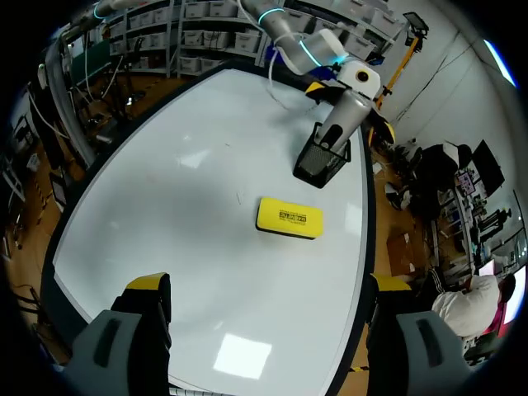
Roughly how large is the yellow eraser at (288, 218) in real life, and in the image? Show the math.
Real span ≈ 10.8 cm
Edges: (258, 212), (322, 225)
Span in pixels = √((322 − 258)² + (225 − 212)²) = 65 px
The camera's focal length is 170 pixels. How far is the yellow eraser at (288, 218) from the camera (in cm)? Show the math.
Depth = focal length × real span ÷ span in pixels = 170 × 10.8 ÷ 65 = 28.2 cm
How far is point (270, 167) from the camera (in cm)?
34.5
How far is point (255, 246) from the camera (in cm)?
26.3
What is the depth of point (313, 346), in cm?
20.1
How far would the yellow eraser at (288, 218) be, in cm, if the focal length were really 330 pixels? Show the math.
Depth = focal length × real span ÷ span in pixels = 330 × 10.8 ÷ 65 = 54.8 cm
